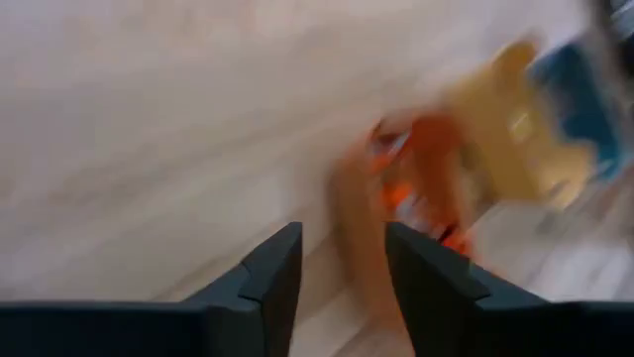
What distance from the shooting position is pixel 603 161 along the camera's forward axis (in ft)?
1.264

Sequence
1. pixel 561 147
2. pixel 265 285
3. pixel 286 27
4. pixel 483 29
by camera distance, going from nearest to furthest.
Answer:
1. pixel 265 285
2. pixel 286 27
3. pixel 561 147
4. pixel 483 29

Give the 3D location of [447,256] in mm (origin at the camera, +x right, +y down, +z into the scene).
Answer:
(31, 18, 78)

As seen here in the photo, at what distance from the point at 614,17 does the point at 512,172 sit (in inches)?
20.67

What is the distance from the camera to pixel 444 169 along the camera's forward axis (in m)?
0.258

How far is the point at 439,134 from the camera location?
9.74 inches

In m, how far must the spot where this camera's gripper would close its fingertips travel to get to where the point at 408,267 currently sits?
0.027

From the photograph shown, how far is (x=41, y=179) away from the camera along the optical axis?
168 millimetres

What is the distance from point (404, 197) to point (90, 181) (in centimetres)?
20.7

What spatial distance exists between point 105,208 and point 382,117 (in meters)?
0.220

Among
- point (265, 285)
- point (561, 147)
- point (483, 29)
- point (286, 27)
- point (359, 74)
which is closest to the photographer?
point (265, 285)

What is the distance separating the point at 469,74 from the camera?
0.358 meters

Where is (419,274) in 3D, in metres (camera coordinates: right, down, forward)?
(0.025, 0.023, 0.080)

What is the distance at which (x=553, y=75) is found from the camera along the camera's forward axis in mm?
392

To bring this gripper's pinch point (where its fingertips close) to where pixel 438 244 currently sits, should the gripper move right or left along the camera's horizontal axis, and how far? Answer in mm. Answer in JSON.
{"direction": "right", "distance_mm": 22}

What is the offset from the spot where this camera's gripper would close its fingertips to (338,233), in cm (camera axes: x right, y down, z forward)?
(0.5, 2.1, 13.8)

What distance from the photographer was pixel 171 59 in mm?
207

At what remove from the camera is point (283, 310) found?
0.074 meters

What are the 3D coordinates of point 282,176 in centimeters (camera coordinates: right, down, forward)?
(-2.6, -0.4, 23.3)

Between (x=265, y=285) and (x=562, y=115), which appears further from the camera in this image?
(x=562, y=115)

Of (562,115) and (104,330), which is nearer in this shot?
(104,330)

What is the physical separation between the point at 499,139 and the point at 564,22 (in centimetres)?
37.8

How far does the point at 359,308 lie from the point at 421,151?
13.4cm

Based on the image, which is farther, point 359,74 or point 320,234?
point 359,74

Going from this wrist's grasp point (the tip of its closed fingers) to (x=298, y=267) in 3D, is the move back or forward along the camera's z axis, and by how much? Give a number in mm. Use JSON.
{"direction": "back", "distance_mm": 18}

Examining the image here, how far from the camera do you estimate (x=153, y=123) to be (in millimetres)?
197

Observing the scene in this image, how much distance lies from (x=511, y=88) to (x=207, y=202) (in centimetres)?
33.6
